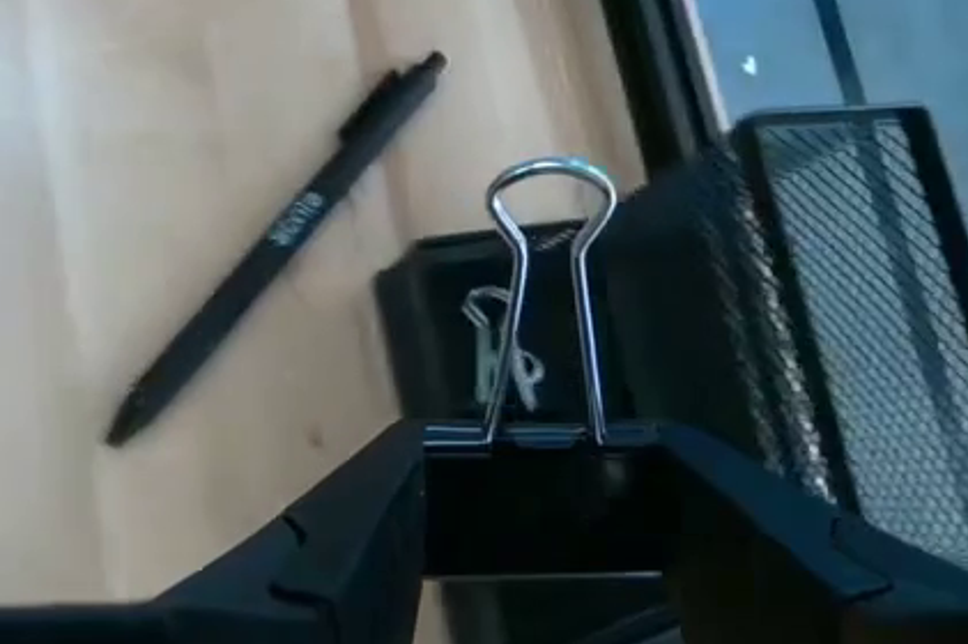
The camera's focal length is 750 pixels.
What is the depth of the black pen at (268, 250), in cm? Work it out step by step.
Actual size ≈ 14.4 cm
Edge pixels: (109, 442), (433, 54)
Size in pixels = √((433 − 109)² + (442 − 54)²) = 505 px
Distance = focal length × actual size / size in pixels = 750 × 14.4 / 505 = 21.4 cm
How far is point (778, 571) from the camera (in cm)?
6.7
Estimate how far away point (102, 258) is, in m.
0.187
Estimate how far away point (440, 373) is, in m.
0.189
